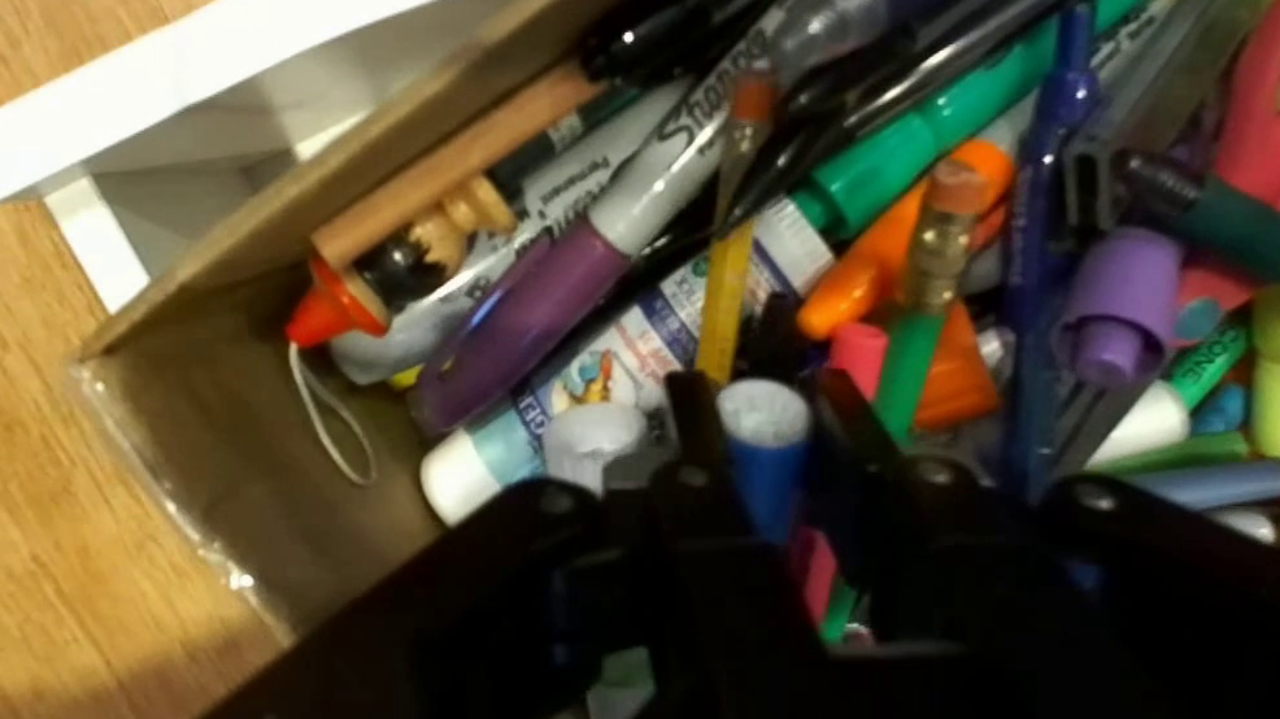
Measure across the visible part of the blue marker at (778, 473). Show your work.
True size ~ 2.7 cm
Endpoints: (756, 378), (793, 536)
Size in pixels = sqrt((793 - 756)**2 + (536 - 378)**2) = 162 px
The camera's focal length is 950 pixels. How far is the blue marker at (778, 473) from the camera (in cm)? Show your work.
Depth = focal length * true size / size in pixels = 950 * 2.7 / 162 = 15.8 cm
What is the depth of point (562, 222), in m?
0.174
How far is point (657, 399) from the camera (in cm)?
17.9
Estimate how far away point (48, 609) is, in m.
0.727
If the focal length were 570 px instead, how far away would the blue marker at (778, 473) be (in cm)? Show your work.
Depth = focal length * true size / size in pixels = 570 * 2.7 / 162 = 9.5 cm
